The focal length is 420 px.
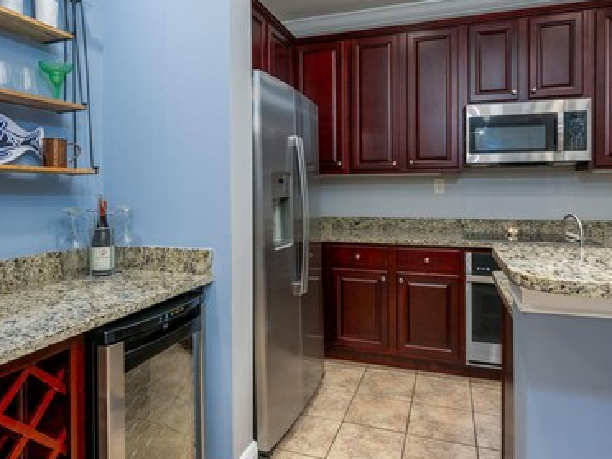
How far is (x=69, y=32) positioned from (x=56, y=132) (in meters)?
0.42

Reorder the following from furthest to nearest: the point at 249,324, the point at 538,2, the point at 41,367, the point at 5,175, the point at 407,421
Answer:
1. the point at 538,2
2. the point at 407,421
3. the point at 249,324
4. the point at 5,175
5. the point at 41,367

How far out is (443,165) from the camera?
3032mm

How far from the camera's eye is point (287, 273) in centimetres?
212

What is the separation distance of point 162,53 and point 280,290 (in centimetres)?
121

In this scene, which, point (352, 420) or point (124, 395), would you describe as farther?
point (352, 420)

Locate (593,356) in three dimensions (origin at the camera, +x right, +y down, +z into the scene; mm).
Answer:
(637, 275, 958)

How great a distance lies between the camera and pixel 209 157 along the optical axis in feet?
5.59

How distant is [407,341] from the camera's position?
300 cm

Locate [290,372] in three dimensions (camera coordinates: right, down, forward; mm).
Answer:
(-81, 718, 2211)

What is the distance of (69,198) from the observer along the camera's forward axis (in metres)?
1.79

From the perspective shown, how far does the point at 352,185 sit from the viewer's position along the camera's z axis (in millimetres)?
3610

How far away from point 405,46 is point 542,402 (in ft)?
8.81

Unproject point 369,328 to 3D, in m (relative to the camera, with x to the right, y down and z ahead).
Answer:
(0.45, 0.69, 3.07)

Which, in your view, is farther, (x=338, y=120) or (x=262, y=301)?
(x=338, y=120)

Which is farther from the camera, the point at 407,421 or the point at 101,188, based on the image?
the point at 407,421

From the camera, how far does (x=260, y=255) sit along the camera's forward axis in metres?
1.90

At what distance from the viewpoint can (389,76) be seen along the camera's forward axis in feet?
10.1

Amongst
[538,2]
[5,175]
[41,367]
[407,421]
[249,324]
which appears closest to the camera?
[41,367]

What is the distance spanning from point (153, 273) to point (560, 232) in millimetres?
2787

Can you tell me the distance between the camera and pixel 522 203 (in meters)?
3.19

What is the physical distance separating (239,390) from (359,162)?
77.4 inches

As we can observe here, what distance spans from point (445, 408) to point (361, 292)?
89cm
